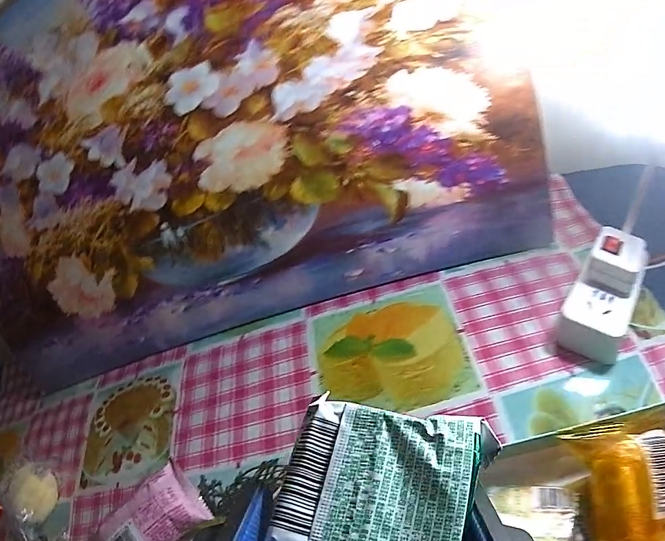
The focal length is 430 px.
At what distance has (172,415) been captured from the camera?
33.1 centimetres

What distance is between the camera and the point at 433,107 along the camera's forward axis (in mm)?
309

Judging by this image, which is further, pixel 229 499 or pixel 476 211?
pixel 476 211

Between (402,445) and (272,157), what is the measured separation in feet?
0.892

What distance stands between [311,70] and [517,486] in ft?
1.035

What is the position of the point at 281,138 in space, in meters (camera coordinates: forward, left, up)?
(0.321, 0.040, 0.105)

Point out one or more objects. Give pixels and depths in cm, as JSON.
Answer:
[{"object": "white power strip", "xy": [600, 298], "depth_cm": 25.6}, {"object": "pink pack", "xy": [151, 523], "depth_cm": 22.3}, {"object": "flower painting", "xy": [227, 118], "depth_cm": 31.2}, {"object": "green pack", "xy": [386, 512], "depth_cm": 8.8}, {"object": "pale round cake", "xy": [33, 488], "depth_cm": 27.8}, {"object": "orange pack", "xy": [628, 512], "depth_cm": 14.1}]

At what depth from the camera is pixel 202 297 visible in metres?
0.375

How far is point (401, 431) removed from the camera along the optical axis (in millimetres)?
102

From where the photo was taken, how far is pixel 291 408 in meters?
0.300

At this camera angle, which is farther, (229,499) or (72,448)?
(72,448)

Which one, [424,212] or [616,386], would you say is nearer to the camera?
[616,386]

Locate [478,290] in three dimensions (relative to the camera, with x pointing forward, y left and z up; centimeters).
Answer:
(33.6, -11.9, -1.3)

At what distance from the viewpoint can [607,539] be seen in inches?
5.55

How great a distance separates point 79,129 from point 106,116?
30 mm

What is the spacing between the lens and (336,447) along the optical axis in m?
0.102

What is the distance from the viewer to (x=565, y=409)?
233 mm

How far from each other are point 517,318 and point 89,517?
0.393 meters
